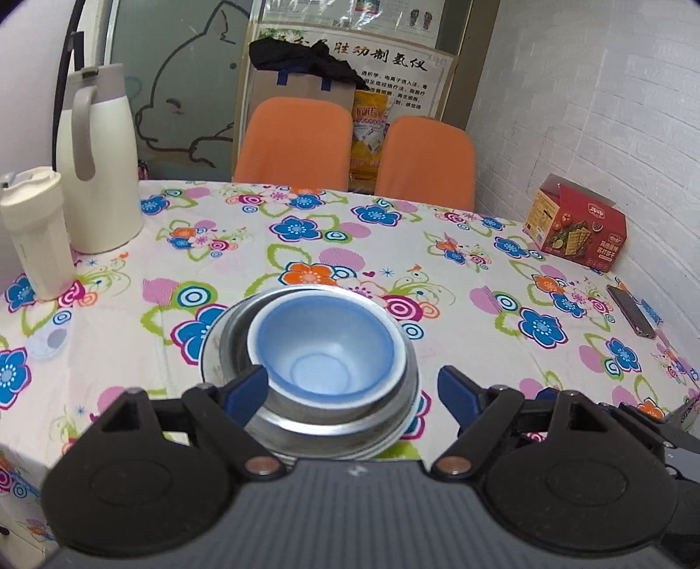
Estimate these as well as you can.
How far should the jaws open to grab the blue bowl seen at (329, 348) (cm)? Just the number. 11.5
I'd like to know which is nearer the camera: the red cracker box or the grey metal bowl seen at (292, 429). grey metal bowl
Between the blue bowl seen at (329, 348) and the phone, which is at greater depth? phone
Any idea how far the blue bowl seen at (329, 348) is from the red cracker box seen at (574, 224) (cm)? Just the number. 61.0
